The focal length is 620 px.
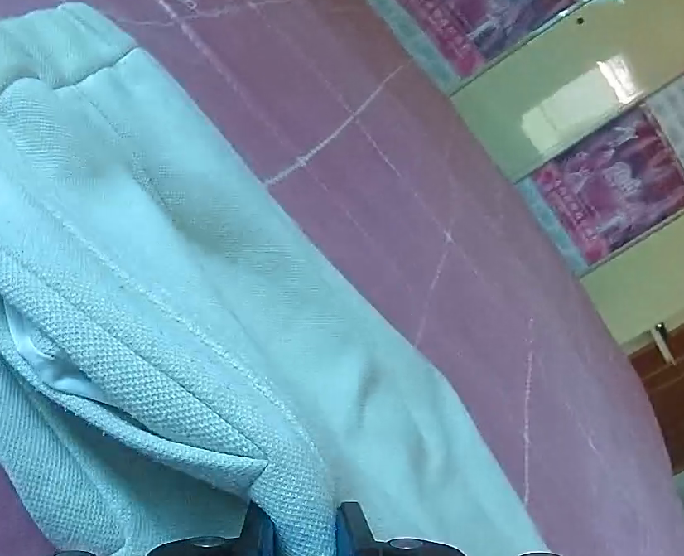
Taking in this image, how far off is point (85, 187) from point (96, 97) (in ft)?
0.20

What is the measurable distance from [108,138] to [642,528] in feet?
2.61

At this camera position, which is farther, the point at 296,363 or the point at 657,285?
the point at 657,285

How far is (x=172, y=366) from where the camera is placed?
5.24 inches

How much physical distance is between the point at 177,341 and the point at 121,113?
5.25 inches

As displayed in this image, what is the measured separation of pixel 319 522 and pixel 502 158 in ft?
6.46

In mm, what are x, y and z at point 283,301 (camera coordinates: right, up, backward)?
(-26, -10, -273)

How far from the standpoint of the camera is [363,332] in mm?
316

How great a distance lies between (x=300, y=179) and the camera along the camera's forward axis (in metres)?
0.43

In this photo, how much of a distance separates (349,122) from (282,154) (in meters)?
0.18

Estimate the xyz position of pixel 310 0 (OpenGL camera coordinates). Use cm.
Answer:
(-4.0, 40.8, -84.8)

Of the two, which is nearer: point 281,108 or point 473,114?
point 281,108

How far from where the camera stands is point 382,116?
69.0cm

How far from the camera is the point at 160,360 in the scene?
0.435ft

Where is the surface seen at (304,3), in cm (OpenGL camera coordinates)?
(-4.4, 36.0, -75.7)

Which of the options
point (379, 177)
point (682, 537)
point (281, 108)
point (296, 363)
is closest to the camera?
point (296, 363)

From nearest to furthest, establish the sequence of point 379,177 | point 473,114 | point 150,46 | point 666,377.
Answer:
point 150,46 < point 379,177 < point 473,114 < point 666,377

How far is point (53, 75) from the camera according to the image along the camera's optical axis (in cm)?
20.9

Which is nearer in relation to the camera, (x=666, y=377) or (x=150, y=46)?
(x=150, y=46)

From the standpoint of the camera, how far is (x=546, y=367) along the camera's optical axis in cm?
68.3

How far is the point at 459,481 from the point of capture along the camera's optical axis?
338 mm

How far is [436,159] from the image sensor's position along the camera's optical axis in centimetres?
81.5

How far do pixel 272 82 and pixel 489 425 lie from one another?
32.7cm
